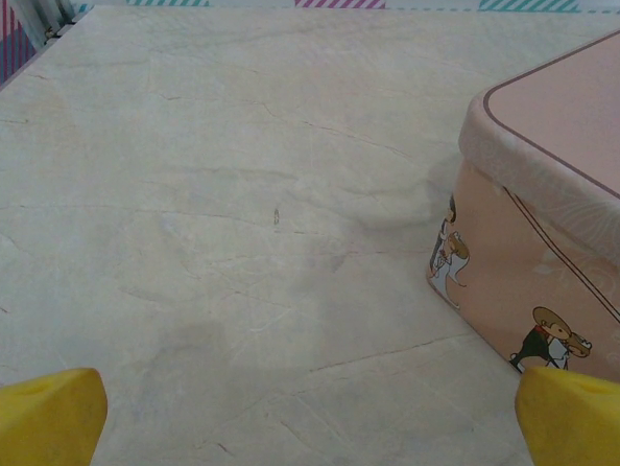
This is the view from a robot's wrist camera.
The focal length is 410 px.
quick q: the spot at 611,409 farther from cam than the spot at 409,401? (yes/no)
No.

How far off is the spot at 145,207 from whoever took this picture? Roughly is fine.
About 21 cm.

How much depth separates the spot at 372,150 from the spot at 382,80? Roughly is fine.
About 5 cm.

The spot at 240,143 — depth? Roughly is fine.
About 25 cm.

Depth reading at the spot at 167,94? Roughly is fine.
About 29 cm.

what's the real distance the spot at 382,80 to the spot at 409,401
Roughly is fine.
About 22 cm.

